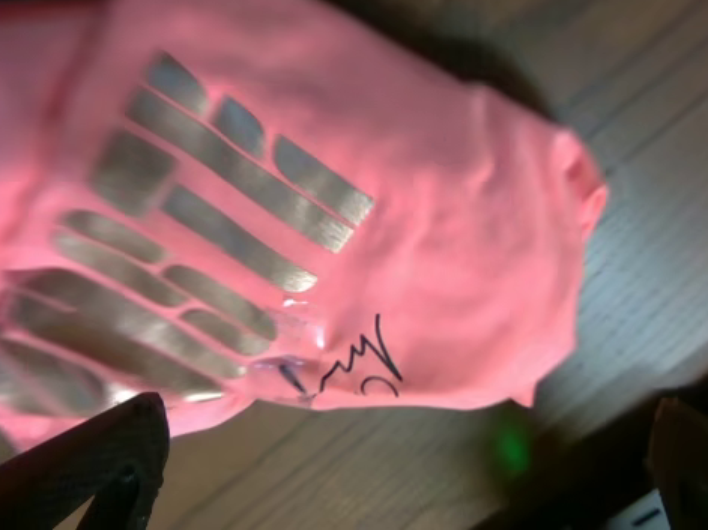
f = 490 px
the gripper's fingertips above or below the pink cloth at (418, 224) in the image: below
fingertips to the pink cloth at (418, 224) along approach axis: 5 centimeters
